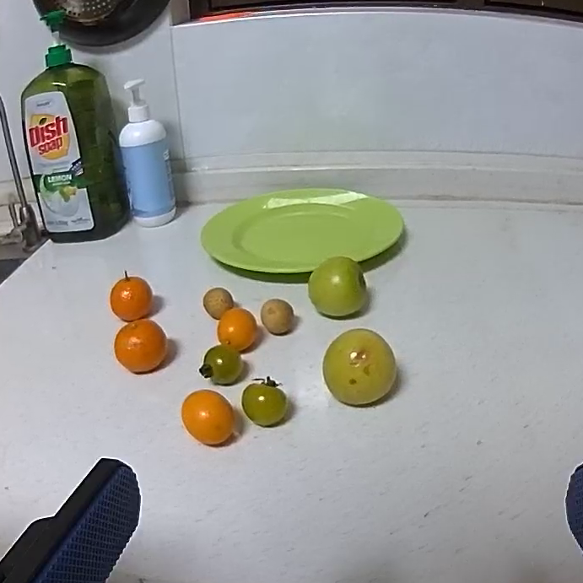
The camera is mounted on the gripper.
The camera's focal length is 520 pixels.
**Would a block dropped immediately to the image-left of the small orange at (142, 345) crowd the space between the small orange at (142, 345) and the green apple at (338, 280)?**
No.

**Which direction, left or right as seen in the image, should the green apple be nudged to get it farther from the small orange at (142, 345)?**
Right.

